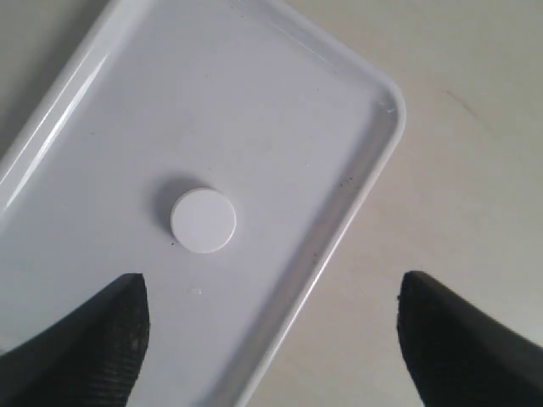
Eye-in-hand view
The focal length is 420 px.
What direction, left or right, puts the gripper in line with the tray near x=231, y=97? left
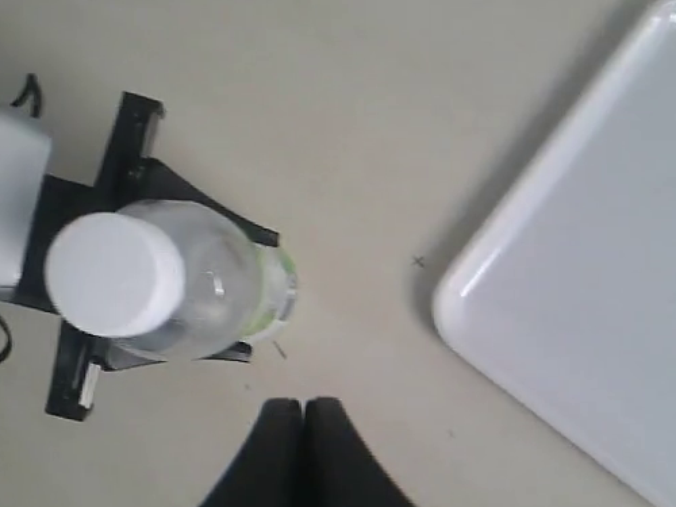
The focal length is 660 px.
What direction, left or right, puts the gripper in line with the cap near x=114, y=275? left
